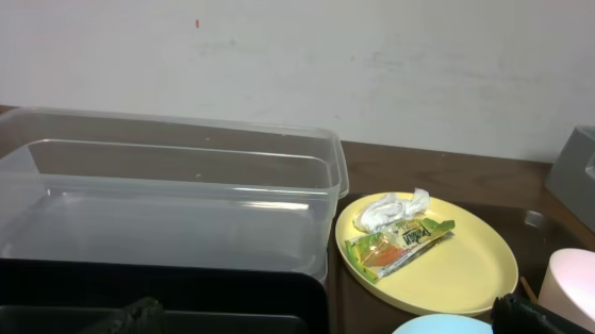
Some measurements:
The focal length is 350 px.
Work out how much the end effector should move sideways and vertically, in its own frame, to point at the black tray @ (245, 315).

left by 6.7 centimeters; down by 14.3 centimeters

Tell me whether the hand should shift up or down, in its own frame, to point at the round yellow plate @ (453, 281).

down

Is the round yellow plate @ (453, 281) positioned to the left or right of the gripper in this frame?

right

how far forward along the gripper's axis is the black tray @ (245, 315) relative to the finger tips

~13.8 centimeters

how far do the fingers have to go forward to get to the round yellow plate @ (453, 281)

~19.5 centimeters

